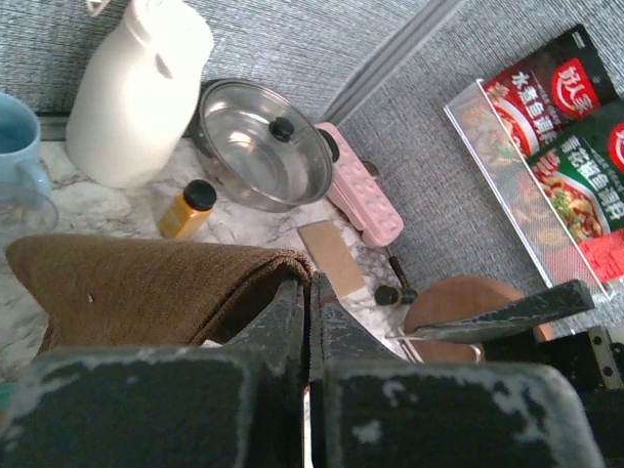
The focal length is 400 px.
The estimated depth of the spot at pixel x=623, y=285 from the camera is 669 millimeters.
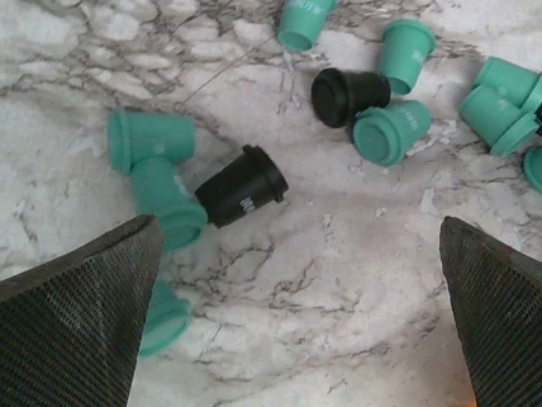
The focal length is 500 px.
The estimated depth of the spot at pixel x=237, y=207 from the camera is 256 millimeters.
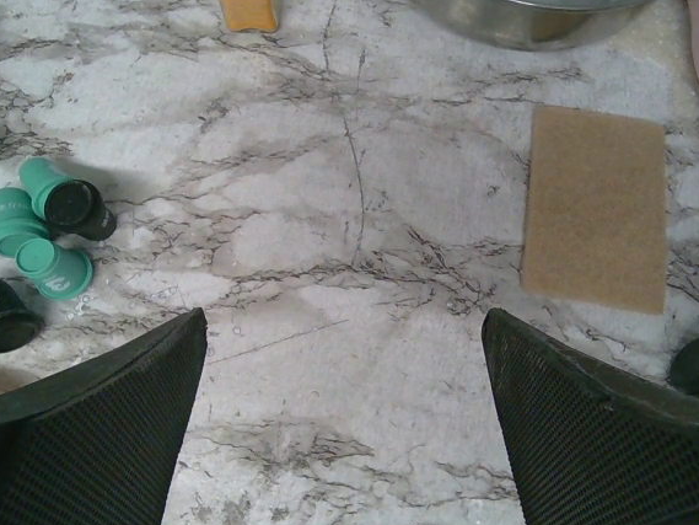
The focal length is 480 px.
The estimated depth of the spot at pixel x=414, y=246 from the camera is 343 millimeters.
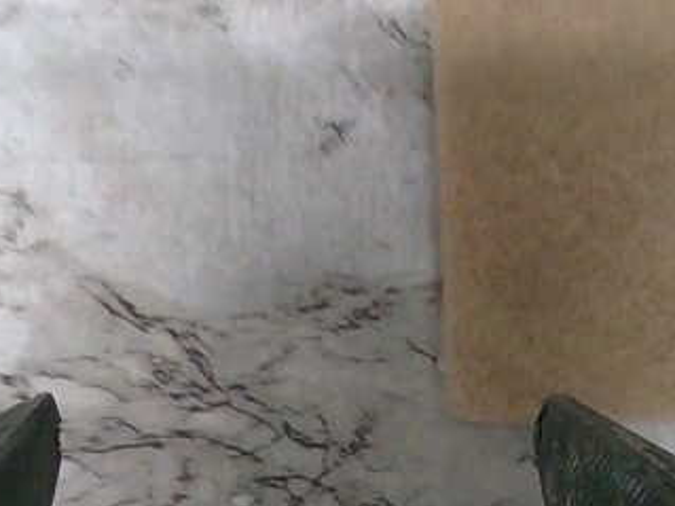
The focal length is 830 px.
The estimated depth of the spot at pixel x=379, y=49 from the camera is 223 millimeters.
